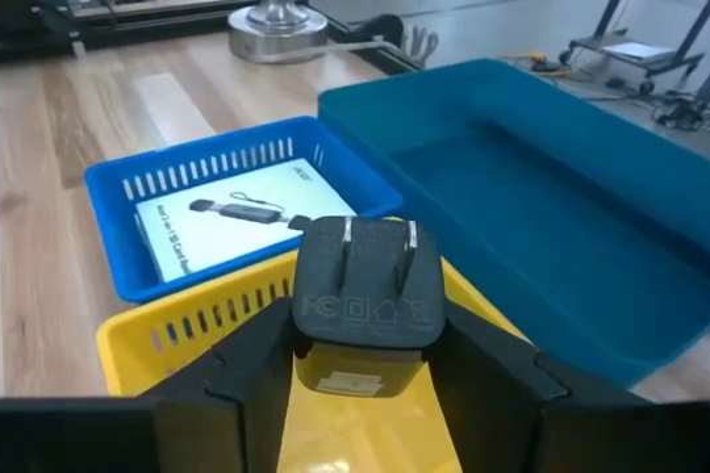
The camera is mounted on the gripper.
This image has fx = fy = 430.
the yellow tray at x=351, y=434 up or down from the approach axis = down
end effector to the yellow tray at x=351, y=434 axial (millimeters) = 60
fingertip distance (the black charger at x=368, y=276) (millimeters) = 19
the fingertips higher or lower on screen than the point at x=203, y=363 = higher
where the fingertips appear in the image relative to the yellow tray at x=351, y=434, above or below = above
